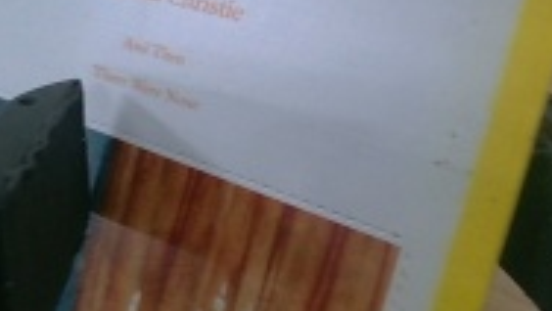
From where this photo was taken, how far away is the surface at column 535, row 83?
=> The distance between the lens and the surface at column 535, row 83 is 3.0 in.
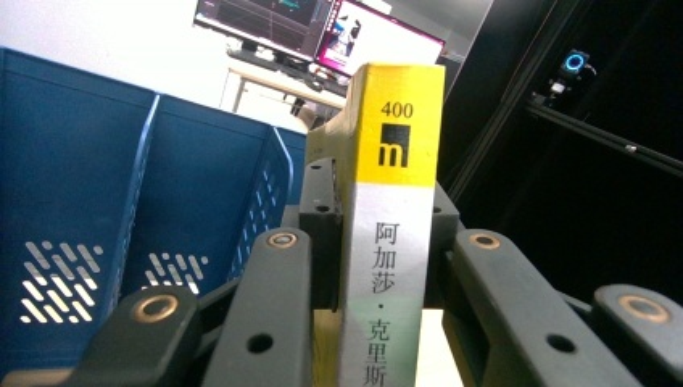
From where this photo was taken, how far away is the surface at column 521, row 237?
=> The distance between the lens and the surface at column 521, row 237 is 57.2 in.
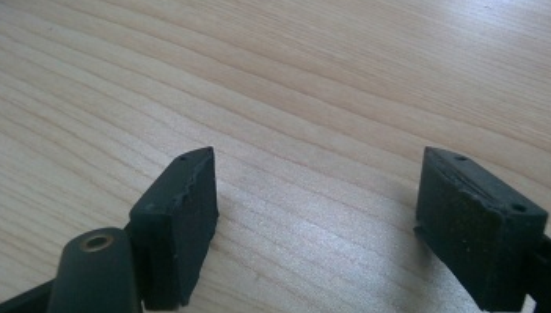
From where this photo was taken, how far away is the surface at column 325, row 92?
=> The distance between the lens and the surface at column 325, row 92 is 5.2 in.
